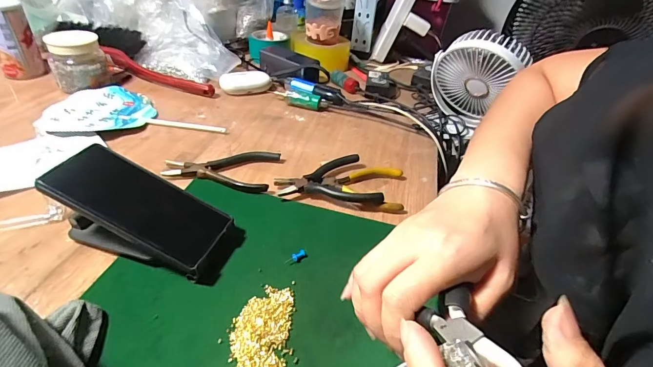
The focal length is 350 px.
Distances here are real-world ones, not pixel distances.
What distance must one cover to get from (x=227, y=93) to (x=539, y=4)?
2.271ft

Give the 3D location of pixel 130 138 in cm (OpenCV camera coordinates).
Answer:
(-28.0, -6.5, 50.6)

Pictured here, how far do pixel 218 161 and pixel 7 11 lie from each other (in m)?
0.476

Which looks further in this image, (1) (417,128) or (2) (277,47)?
(2) (277,47)

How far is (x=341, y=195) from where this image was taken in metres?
0.422

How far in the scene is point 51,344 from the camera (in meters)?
0.233

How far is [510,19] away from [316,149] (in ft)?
1.983

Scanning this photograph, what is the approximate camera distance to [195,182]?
44.6 centimetres

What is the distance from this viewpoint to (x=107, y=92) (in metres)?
0.593

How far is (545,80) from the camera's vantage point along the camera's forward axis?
1.027 feet

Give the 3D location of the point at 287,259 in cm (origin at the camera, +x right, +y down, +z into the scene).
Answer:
(-3.9, 7.7, 35.8)

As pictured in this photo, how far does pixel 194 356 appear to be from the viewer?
0.279 metres

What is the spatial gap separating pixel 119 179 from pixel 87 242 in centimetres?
7.2

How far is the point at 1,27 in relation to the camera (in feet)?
1.902

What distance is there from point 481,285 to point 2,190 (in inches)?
19.63

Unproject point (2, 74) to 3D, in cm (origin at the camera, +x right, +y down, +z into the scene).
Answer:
(-58.4, -19.6, 63.8)

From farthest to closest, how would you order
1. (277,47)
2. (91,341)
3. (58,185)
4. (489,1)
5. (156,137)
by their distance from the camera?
(489,1)
(277,47)
(156,137)
(58,185)
(91,341)

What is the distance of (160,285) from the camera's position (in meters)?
0.328

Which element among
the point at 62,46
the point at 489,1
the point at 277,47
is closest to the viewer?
the point at 62,46

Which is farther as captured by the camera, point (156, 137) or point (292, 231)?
point (156, 137)

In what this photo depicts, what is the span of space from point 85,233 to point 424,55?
2.752ft

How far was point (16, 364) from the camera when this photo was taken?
176 mm

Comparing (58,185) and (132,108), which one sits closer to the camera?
(58,185)
